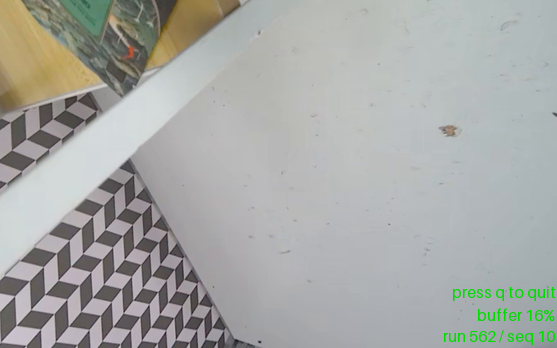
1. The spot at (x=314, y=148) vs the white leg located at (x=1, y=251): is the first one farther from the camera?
Yes.
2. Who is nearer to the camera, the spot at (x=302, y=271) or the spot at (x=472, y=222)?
The spot at (x=472, y=222).
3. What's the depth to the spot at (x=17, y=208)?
Roughly 79 mm.
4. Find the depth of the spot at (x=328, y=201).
Roughly 425 mm.
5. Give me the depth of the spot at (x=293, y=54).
Roughly 336 mm.
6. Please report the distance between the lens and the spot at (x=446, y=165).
Roughly 337 mm.
